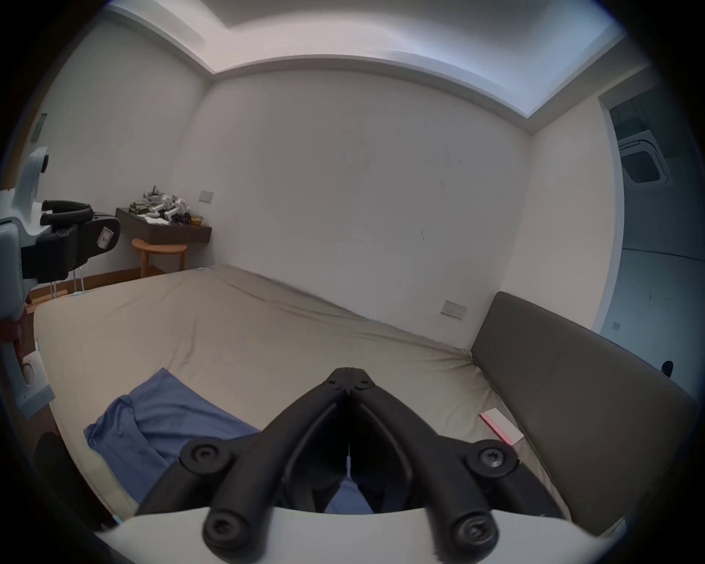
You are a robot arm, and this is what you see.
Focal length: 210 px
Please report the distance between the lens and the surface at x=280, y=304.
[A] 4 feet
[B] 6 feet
A
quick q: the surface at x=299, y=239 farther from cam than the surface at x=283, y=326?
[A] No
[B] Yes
B
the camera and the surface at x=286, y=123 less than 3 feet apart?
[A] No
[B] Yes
A
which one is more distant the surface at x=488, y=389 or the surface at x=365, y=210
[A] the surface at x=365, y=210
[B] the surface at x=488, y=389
A
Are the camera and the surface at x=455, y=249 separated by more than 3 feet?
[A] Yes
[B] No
A
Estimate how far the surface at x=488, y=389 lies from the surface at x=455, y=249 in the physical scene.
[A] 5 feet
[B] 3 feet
B
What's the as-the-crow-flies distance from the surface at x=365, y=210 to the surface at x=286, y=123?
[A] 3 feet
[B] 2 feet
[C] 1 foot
A
